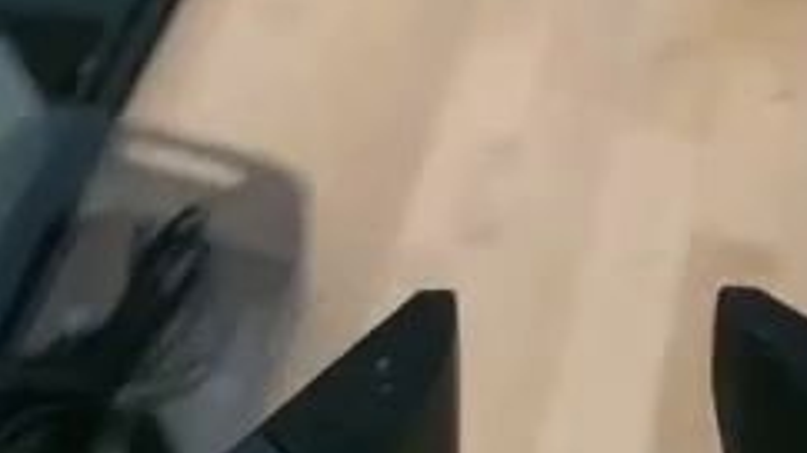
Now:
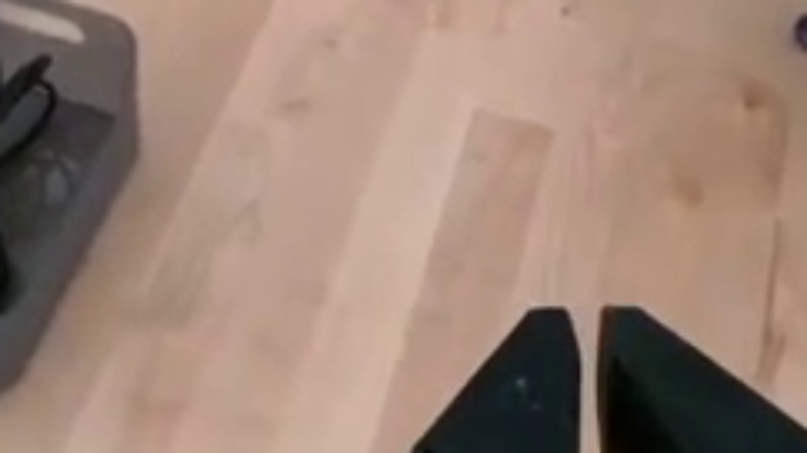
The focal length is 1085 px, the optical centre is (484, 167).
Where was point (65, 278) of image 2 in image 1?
out of view
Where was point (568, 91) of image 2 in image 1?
[794, 200]
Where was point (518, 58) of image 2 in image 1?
[731, 160]
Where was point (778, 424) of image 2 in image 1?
on the gripper
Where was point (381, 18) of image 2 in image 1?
[569, 116]
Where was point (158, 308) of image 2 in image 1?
out of view
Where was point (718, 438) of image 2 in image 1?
on the gripper
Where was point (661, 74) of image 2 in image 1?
out of view
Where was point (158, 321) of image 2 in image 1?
out of view
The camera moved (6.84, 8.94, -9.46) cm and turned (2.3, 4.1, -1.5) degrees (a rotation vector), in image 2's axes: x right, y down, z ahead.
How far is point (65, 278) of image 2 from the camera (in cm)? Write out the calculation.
Match in image 1: out of view, so can't triangulate
Estimated depth: about 53.7 cm
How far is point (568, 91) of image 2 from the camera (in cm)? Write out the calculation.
Match in image 1: (794, 200)
Lens distortion: small
Without the rotation = (794, 200) rotated by (-2.3, -4.1, 1.5) degrees = (711, 250)
Parallax in y = 250 - 91 = 159 px
Pixels from centre = 250 - 167 = 83 px
Depth = (focal length * move down - pixels from centre * move ahead) / parallax = (1085 * 8.94 - 83 * (-9.46)) / 159 = (9699.9 - (-785.18)) / 159 = 10485.08 / 159 = 65.9 cm
